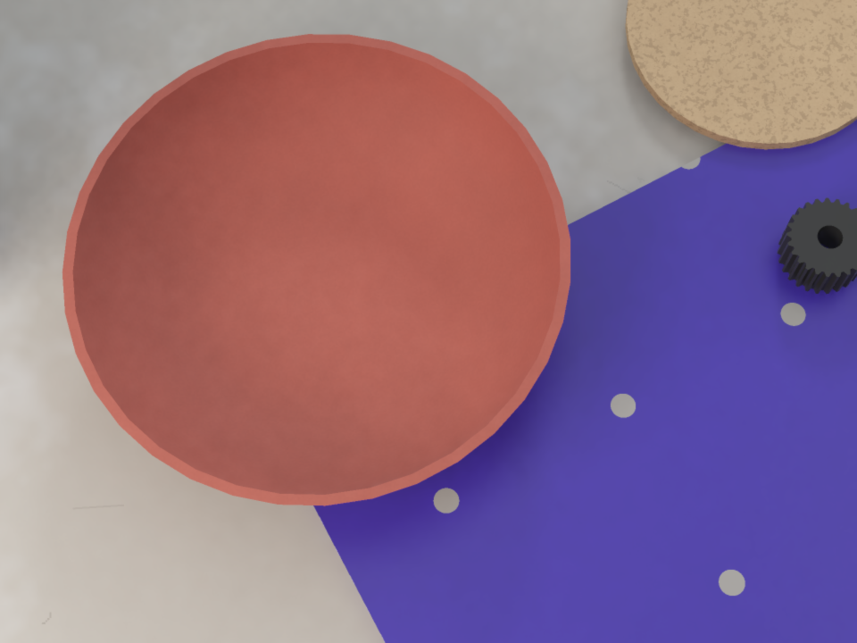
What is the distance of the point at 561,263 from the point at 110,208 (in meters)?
0.134

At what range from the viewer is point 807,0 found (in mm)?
475

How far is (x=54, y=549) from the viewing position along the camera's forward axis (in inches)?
16.79

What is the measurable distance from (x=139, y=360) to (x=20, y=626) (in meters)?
0.083

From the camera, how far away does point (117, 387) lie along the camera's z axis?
16.20 inches

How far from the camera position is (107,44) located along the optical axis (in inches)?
19.05

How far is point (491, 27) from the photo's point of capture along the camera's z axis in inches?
19.00

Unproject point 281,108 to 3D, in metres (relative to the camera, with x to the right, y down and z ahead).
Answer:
(-0.045, -0.066, 0.452)

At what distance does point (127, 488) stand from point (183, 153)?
0.337 feet

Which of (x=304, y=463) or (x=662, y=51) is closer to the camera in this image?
(x=304, y=463)

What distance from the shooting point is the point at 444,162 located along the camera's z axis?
1.473 feet

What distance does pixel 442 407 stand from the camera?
0.424 meters

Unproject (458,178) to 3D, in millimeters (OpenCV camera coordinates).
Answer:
(9, -44, 448)

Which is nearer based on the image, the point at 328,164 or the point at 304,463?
the point at 304,463

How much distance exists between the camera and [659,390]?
1.429 ft

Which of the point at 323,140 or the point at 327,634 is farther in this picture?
the point at 323,140

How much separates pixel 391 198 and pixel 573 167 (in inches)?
2.34
